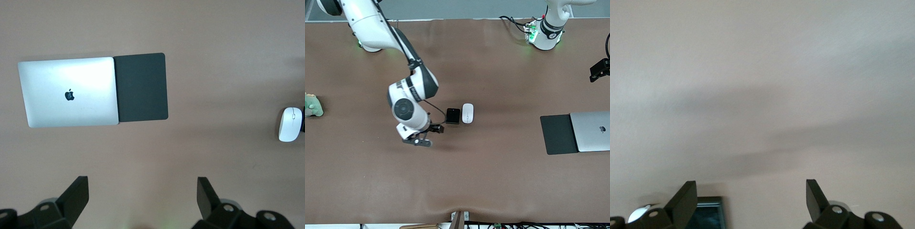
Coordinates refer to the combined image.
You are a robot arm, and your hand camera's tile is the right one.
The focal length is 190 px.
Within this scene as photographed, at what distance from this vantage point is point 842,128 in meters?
0.235

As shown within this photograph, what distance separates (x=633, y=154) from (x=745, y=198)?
0.568 feet

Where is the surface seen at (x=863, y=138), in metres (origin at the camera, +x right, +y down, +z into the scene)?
(0.129, 0.031, 0.235)

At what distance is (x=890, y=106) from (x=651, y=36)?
0.304m

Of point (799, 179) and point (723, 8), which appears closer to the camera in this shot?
point (723, 8)

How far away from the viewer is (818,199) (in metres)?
0.117

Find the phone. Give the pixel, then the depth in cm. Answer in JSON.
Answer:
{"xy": [707, 213], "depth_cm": 25.9}

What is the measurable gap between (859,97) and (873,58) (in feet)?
0.156

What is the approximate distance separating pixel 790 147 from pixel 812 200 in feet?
0.390

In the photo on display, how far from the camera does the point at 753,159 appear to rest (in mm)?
254

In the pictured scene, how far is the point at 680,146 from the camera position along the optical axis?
25.6cm

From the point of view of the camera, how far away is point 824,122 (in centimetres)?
23.5

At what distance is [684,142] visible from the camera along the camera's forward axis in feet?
0.836

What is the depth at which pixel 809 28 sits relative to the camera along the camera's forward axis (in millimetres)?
213

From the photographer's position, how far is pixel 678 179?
0.268 metres

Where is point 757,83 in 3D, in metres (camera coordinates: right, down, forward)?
(-0.006, -0.038, 0.231)

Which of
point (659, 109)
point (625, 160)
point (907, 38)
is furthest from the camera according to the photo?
point (625, 160)

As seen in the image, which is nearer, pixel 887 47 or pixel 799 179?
pixel 887 47
